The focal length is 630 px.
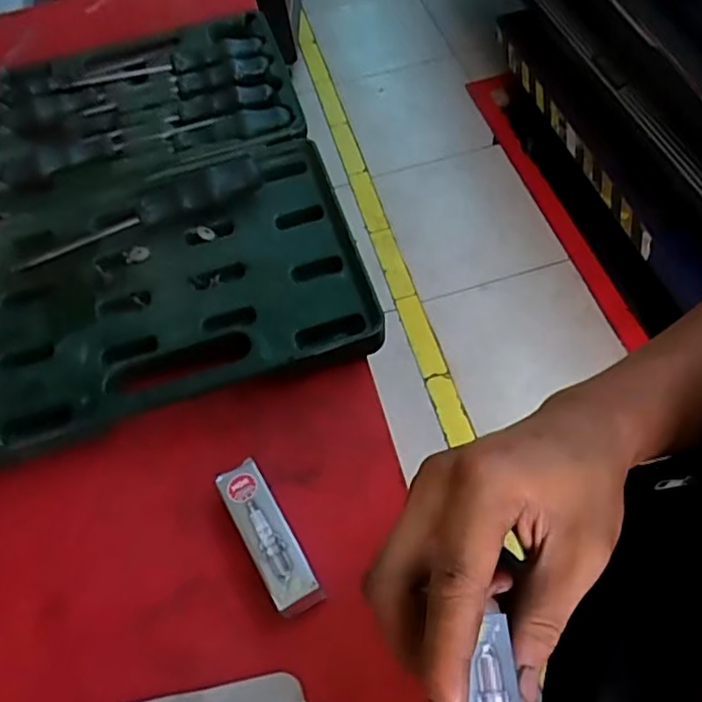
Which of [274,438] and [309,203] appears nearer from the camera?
[274,438]

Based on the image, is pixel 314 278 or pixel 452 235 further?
pixel 452 235

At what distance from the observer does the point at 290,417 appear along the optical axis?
1.341 ft

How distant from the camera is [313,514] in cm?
36.6

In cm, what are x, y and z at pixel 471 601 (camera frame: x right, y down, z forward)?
(4.3, 8.8, 21.8)

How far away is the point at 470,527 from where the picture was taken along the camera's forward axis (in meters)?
0.23

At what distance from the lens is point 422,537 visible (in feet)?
0.83

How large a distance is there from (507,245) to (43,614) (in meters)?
1.85

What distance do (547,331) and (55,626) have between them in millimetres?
1684

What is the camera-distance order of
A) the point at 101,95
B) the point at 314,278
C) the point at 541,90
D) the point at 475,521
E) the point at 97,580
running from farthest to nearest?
the point at 541,90, the point at 101,95, the point at 314,278, the point at 97,580, the point at 475,521

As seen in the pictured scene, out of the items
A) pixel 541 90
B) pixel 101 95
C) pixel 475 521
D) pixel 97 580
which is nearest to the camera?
pixel 475 521

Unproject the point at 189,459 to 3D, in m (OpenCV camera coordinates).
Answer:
(-0.099, 0.067, 0.398)

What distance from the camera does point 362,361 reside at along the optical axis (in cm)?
42.3

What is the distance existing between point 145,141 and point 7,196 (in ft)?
0.38

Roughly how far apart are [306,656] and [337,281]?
238mm

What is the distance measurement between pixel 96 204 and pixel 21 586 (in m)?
0.29

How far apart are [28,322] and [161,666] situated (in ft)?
0.84

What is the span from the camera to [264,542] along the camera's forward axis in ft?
1.13

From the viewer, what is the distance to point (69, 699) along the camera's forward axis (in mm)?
338

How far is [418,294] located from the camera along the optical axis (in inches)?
76.83

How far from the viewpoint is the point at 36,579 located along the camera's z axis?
37.4 cm

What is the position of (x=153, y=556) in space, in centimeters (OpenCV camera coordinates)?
(-11.3, 11.9, 37.1)
